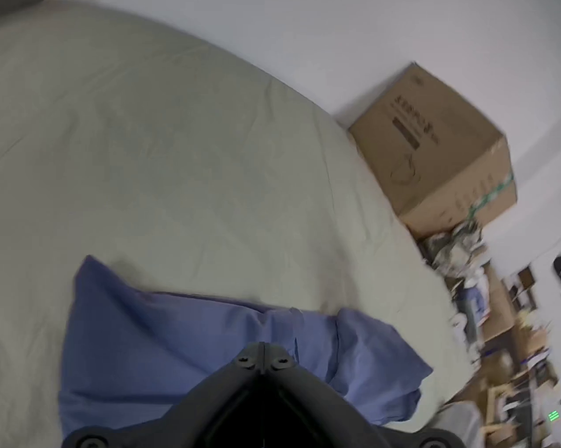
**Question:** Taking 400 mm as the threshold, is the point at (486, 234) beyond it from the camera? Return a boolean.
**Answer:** True

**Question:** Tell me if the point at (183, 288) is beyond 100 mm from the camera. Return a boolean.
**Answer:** True

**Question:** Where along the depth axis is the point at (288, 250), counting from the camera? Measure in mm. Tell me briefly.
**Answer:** Depth: 342 mm.

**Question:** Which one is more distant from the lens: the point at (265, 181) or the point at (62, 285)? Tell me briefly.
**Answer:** Looks like the point at (265, 181).

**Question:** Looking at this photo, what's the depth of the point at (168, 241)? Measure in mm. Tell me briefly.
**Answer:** The depth is 231 mm.

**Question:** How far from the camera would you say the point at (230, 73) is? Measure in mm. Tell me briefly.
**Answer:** Looks like 634 mm.

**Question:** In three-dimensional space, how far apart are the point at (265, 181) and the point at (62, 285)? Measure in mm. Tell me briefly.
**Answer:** Around 320 mm.

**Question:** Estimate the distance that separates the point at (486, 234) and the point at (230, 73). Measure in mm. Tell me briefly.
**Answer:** About 1394 mm, straight-line.

